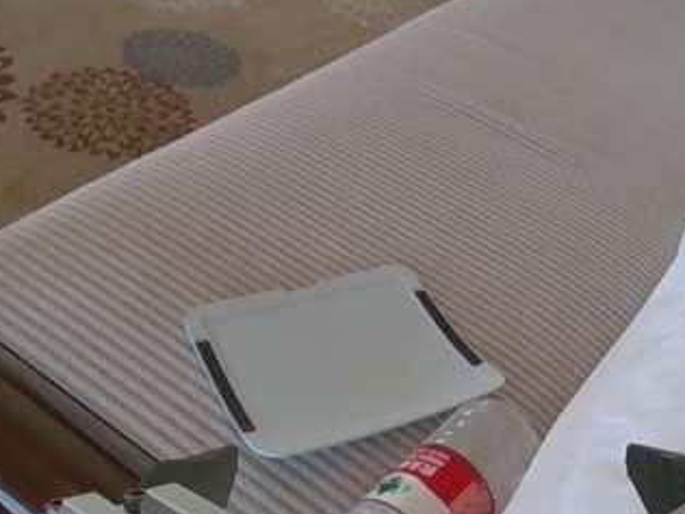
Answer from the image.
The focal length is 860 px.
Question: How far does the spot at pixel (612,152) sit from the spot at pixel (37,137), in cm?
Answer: 101.1

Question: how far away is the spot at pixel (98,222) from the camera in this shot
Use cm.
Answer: 69.8

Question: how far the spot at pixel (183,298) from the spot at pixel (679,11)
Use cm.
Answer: 101.8

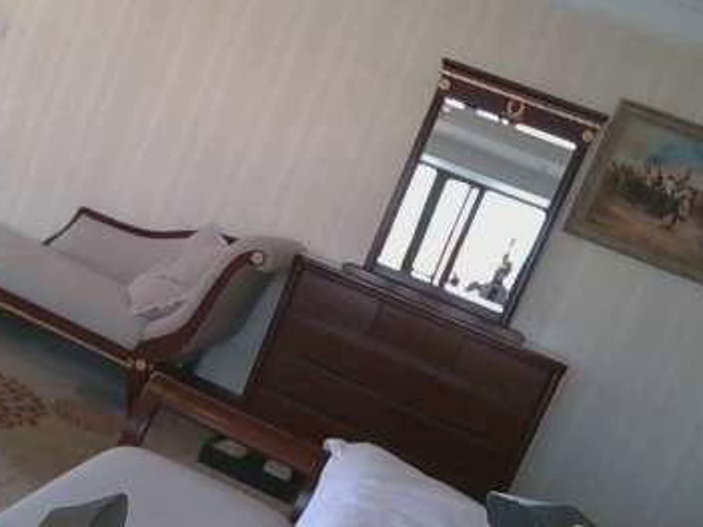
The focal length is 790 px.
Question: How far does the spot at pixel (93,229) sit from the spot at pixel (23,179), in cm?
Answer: 52.0

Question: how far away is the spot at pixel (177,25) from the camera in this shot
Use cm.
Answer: 384.7

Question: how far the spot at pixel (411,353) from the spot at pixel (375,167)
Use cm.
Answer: 96.1

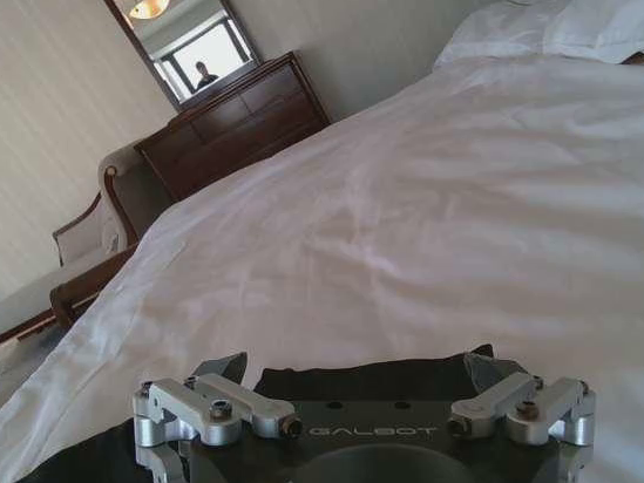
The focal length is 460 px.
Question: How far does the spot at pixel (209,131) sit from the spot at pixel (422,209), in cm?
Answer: 259.2

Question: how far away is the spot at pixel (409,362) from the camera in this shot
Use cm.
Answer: 35.5

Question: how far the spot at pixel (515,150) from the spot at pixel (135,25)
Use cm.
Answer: 320.2

